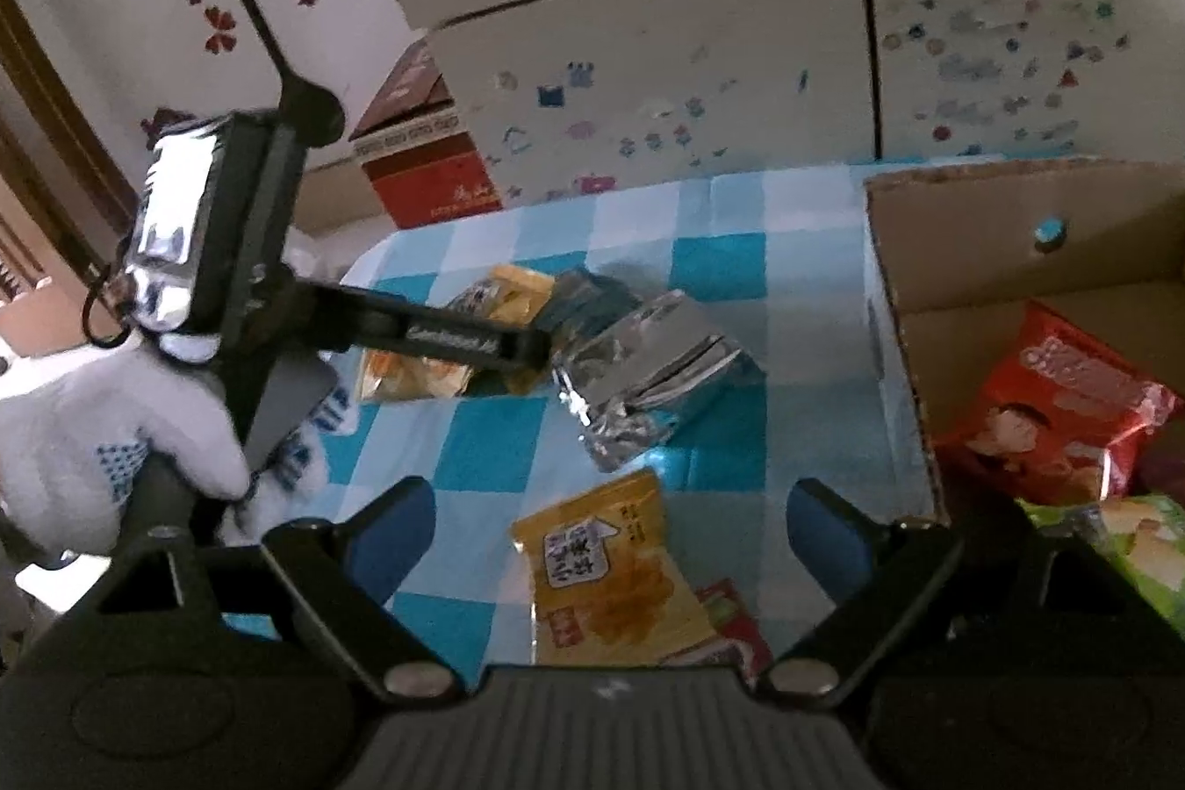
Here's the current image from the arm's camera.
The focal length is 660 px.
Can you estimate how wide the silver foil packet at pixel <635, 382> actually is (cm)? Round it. The silver foil packet at pixel <635, 382>: about 8 centimetres.
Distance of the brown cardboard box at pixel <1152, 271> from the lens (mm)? 250 millimetres.
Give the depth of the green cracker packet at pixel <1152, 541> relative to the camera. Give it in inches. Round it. It's roughly 5 inches from the lens.
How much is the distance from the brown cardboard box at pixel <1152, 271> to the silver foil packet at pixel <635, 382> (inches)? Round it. I get 11 inches.
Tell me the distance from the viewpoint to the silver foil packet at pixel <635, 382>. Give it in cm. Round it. Roughly 29 centimetres.
